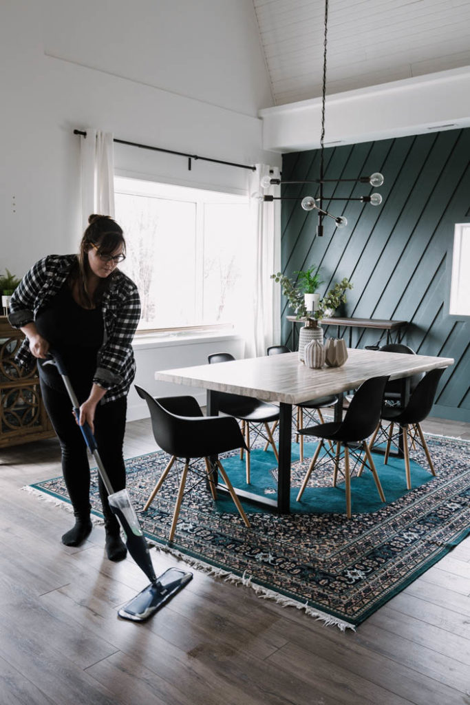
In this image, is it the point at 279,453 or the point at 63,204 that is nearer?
the point at 279,453

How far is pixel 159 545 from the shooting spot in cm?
297

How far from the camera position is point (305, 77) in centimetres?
653

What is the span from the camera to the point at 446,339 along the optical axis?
586 centimetres

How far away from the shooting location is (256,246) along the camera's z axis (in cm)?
674

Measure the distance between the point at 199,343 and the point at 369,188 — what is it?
2.34 metres

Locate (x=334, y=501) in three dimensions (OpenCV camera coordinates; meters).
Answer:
(0.58, 0.87, 3.60)

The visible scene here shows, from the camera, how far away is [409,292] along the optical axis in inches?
240

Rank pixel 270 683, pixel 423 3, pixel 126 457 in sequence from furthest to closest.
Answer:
pixel 423 3 → pixel 126 457 → pixel 270 683

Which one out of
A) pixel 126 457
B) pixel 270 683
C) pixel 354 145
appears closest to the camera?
pixel 270 683

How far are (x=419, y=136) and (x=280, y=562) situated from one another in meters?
4.61

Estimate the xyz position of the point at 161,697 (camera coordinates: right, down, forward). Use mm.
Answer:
(-228, 1069, 1915)

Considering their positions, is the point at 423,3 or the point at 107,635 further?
the point at 423,3

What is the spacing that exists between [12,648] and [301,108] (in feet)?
18.8

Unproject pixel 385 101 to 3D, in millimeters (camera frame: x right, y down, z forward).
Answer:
(1406, -2340, 5770)

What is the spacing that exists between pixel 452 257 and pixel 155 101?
311cm

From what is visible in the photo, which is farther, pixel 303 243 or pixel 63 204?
pixel 303 243

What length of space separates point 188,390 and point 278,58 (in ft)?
12.0

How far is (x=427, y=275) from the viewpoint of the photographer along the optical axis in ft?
19.6

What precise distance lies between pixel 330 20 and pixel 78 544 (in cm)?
531

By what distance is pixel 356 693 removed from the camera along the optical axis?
1.94 metres

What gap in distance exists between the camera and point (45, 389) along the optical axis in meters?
2.81

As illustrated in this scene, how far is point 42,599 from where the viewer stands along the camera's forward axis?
2.48 metres
